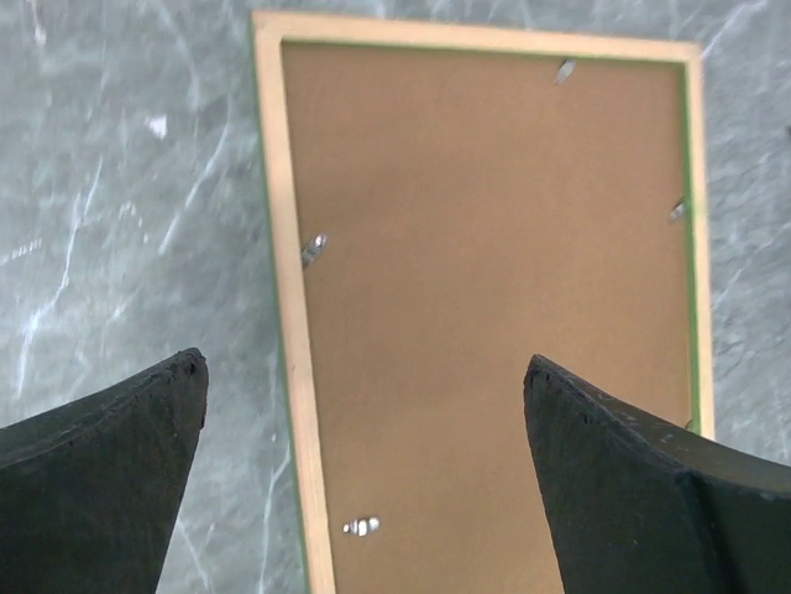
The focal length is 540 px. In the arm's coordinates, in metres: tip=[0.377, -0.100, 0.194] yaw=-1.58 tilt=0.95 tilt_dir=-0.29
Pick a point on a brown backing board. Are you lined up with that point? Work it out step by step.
Brown backing board: pixel (487, 182)
Spot straight below the gripper: (268, 331)
Offset right in the picture ≈ 0.140 m
Offset up in the picture ≈ 0.098 m
Picture right, in the arm's axes = (cos(yaw), sin(yaw)) = (cos(-1.58), sin(-1.58)) = (-0.009, -1.000)
Picture up, in the arm's axes = (-sin(yaw), cos(yaw)) = (1.000, -0.009)
Move = offset right × picture right + offset up × picture up = 0.140 × (-0.009, -1.000) + 0.098 × (1.000, -0.009) = (0.097, -0.141) m
Goal = tip + move = (0.377, -0.100) + (0.097, -0.141) = (0.474, -0.241) m
Distance to move = √(0.097² + (-0.141)²) = 0.171 m
Lined up (within 0.02 m)? 0.171 ≥ 0.02, so no
